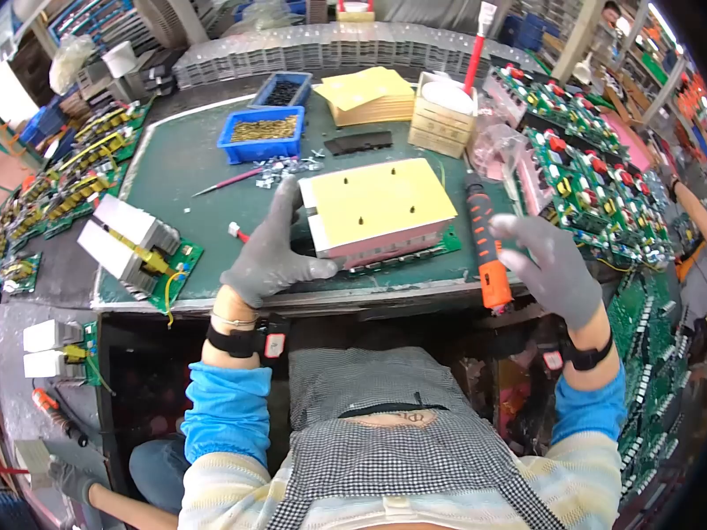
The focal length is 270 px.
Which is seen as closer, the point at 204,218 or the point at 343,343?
the point at 204,218

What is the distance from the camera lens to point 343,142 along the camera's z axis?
46.1 centimetres

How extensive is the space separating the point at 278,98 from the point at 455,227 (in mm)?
443

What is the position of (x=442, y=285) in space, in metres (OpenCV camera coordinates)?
(0.128, 0.030, 0.375)

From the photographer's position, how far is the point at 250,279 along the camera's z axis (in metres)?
0.292

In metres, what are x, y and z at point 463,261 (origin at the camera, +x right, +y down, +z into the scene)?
(0.167, -0.004, 0.389)

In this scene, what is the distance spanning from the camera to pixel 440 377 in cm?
47.2

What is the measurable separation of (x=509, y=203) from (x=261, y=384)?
499 mm

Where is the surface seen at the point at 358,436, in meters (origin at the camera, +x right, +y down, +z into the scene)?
(0.009, 0.180, 0.244)

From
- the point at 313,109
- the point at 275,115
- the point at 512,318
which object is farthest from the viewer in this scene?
the point at 512,318

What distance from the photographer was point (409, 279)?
1.237ft

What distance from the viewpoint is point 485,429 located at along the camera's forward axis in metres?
0.239

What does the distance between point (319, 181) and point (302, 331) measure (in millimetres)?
380

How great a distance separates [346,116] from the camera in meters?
0.463

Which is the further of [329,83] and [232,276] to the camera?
[329,83]

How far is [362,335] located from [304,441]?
36.5cm

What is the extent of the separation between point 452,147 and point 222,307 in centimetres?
45.4

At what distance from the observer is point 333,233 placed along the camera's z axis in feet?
0.971

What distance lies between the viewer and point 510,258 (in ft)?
0.834

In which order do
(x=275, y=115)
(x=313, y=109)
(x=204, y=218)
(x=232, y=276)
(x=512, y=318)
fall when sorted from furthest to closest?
(x=512, y=318) → (x=313, y=109) → (x=275, y=115) → (x=204, y=218) → (x=232, y=276)

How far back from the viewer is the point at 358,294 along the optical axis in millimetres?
367

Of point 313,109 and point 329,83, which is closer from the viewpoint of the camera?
point 329,83

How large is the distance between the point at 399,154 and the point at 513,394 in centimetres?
77.0
